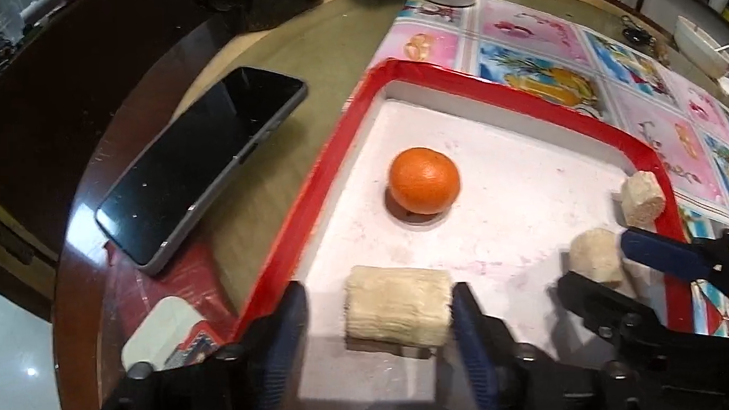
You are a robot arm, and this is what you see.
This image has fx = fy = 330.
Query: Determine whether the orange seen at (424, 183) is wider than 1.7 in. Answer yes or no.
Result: No
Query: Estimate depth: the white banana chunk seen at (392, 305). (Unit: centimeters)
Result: Estimated at 10.9 cm.
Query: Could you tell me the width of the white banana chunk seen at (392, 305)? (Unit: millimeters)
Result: I'd put it at 36 mm.
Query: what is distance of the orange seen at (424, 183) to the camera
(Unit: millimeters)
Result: The camera is 139 mm from the orange seen at (424, 183).
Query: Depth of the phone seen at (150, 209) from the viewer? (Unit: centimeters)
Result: About 15.5 cm from the camera.
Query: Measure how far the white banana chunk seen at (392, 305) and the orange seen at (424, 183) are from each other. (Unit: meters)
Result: I get 0.055 m.
